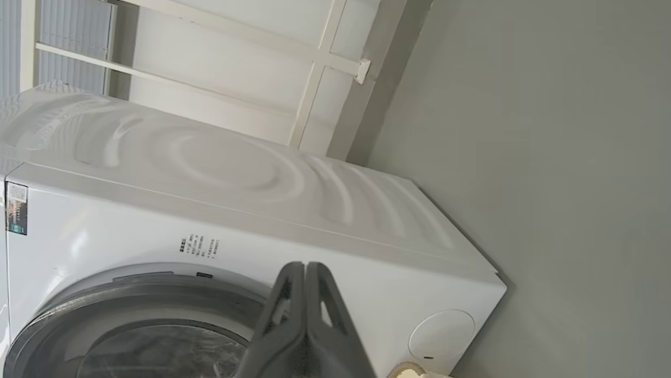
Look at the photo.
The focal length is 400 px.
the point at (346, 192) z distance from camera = 670 millimeters
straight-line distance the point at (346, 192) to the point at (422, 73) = 536 millimeters
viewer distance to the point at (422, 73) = 1064 millimeters
